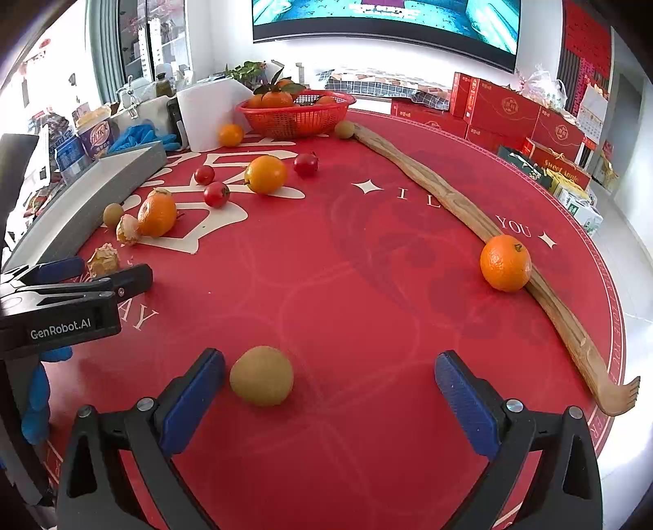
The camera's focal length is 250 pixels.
Input: Is the point at (325, 410) or the point at (325, 76) the nearer one?
Output: the point at (325, 410)
Input: What is the depth value of the point at (241, 263)?
Output: 6.0 in
Input: Could you estimate how far the point at (165, 377) is from the camera?
Output: 4.0 in
Input: From this vantage point, how far off is the point at (396, 299)?
Output: 5.3 in
Input: depth of the point at (245, 179)
Output: 7.3 in
Input: what's the real distance the point at (165, 377) to the point at (245, 179)
Output: 6.2 in
